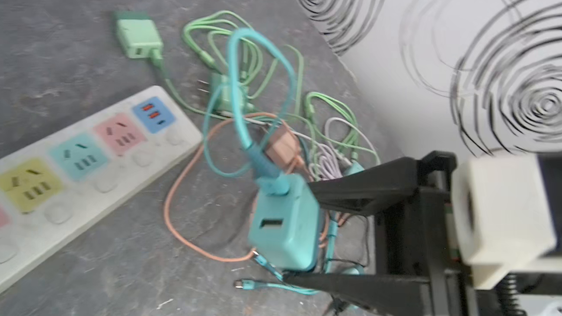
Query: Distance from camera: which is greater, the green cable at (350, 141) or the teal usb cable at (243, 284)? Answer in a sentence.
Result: The farther one is the green cable.
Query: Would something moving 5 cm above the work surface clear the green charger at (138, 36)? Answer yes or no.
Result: yes
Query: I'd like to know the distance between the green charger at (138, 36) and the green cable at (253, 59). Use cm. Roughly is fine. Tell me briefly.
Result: Looks like 18 cm.
